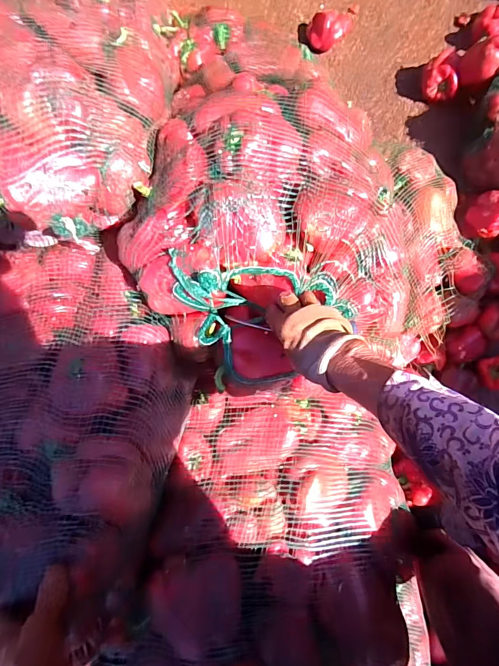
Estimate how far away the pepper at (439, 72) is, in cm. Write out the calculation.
Opposite edges: (443, 50), (443, 102)
Real size ≈ 13.4 cm
Size in the image = 102 − 50 = 52 px
Focal length ≈ 360 px
Distance from the camera = focal length × real size ÷ size in the image = 360 × 13.4 ÷ 52 = 92.8 cm
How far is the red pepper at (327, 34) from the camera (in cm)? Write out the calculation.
Opposite edges: (305, 27), (351, 27)
Real size ≈ 12.8 cm
Size in the image = 351 − 305 = 46 px
Distance from the camera = focal length × real size ÷ size in the image = 360 × 12.8 ÷ 46 = 100.2 cm
